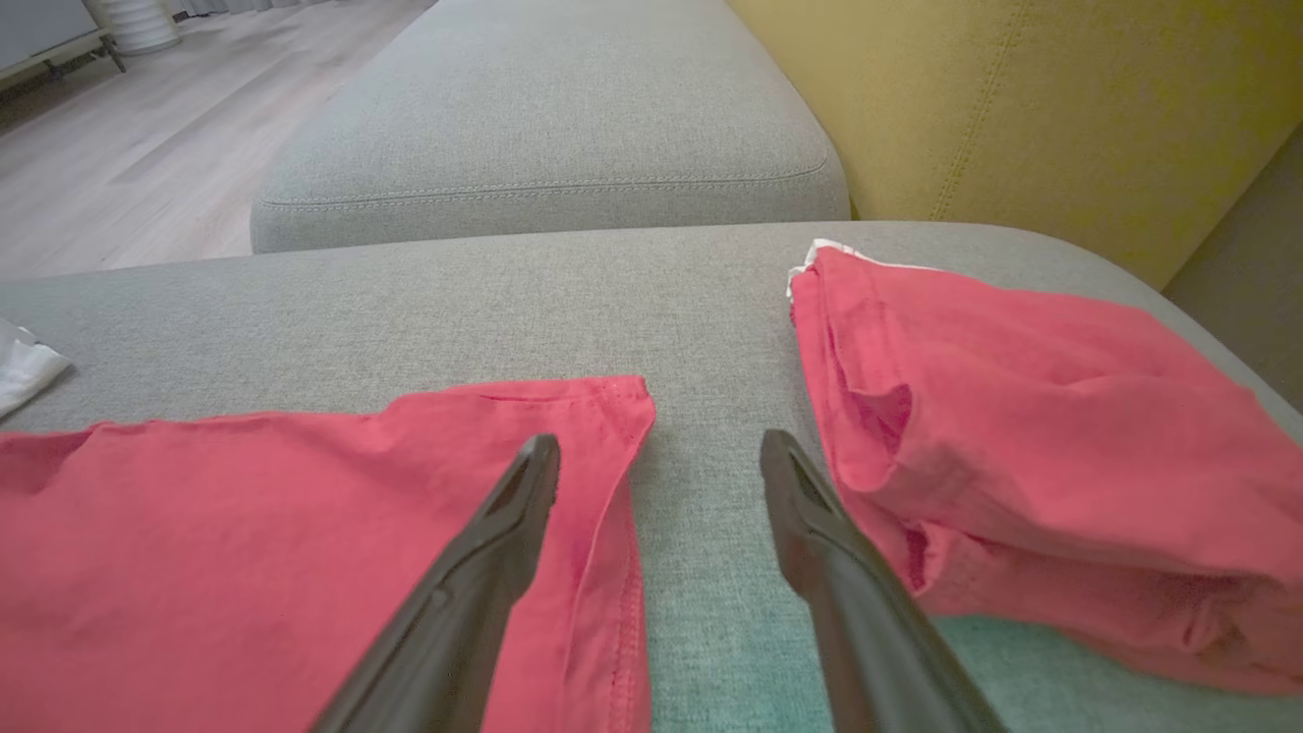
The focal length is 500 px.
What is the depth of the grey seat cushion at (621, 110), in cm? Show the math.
Real size ≈ 48.3 cm
Endpoints: (304, 129), (801, 100)
Size in the image = √((801 - 304)² + (129 - 100)²) = 498 px
Distance from the camera = focal length × real size / size in the image = 500 × 48.3 / 498 = 48.5 cm
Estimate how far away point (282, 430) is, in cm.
15.9
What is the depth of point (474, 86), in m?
0.479
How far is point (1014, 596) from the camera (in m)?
0.117
